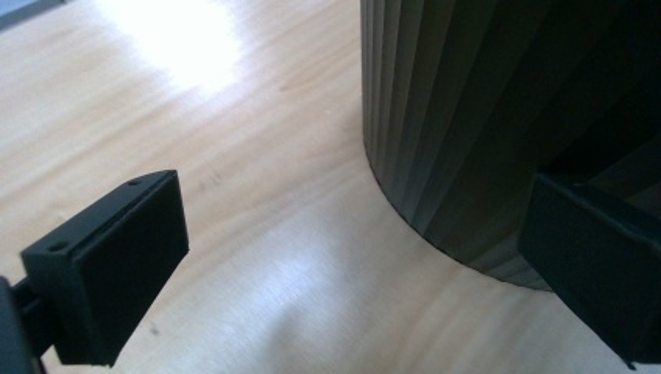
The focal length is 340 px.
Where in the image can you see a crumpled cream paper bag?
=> Can't see any crumpled cream paper bag
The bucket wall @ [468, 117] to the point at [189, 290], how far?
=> 15.3 cm
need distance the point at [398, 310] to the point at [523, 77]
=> 12.3 cm
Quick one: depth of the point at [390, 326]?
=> 16.1 cm
